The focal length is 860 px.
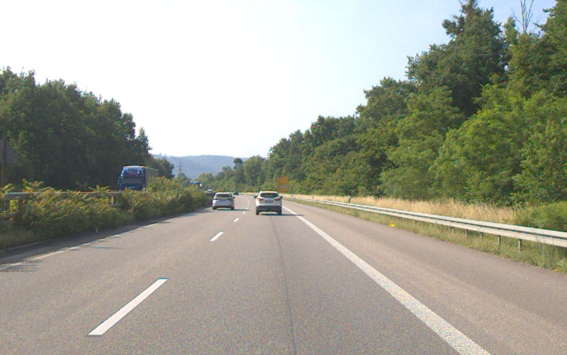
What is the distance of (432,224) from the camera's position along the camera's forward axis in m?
33.1

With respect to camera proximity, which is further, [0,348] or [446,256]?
[446,256]

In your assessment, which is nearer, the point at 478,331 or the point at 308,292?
the point at 478,331

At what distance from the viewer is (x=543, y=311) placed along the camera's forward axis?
11.5 meters

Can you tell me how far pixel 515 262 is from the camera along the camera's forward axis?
64.5 ft

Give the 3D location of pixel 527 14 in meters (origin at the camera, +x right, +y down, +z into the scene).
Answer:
(19.15, -12.19, 67.09)

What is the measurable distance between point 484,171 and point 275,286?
41917 millimetres

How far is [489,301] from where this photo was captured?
494 inches

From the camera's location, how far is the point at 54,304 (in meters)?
11.8

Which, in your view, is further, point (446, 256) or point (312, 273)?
point (446, 256)

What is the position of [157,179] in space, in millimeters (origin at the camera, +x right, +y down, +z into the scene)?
(-8235, 134, 56347)

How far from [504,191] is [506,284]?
1436 inches

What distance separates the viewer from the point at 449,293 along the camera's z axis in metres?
13.5

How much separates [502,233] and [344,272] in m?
8.27

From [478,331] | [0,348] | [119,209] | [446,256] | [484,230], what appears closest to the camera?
[0,348]

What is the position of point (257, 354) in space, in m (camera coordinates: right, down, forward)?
(-0.25, 1.62, 8.23)

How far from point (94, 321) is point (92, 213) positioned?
20949 millimetres

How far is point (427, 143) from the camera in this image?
69.7m

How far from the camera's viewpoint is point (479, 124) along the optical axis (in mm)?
50203

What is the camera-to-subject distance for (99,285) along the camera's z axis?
14.1m

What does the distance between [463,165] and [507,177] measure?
13.9ft

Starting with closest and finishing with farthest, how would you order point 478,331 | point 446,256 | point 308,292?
point 478,331 → point 308,292 → point 446,256

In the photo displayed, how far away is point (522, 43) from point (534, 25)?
1.71 metres
